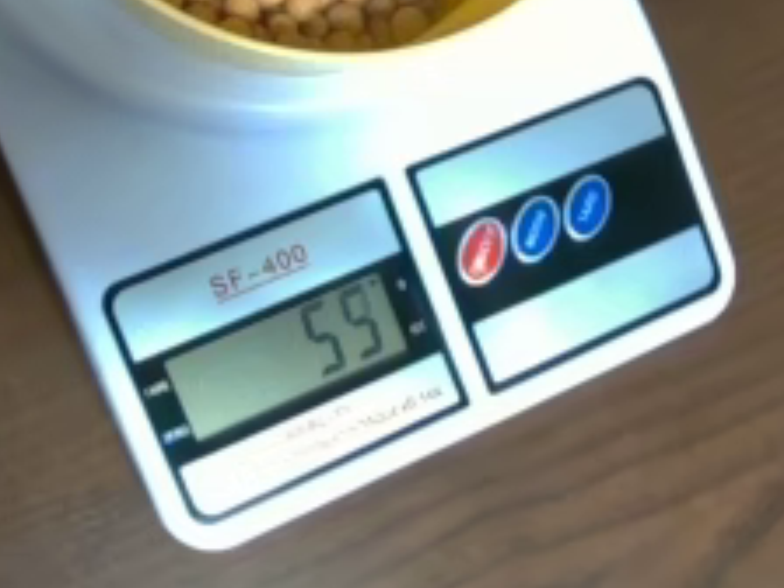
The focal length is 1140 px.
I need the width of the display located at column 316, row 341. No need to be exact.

Width-wise, the display located at column 316, row 341 comes in at 2 cm.

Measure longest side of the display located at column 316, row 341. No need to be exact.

The overall length of the display located at column 316, row 341 works out to 5 cm.

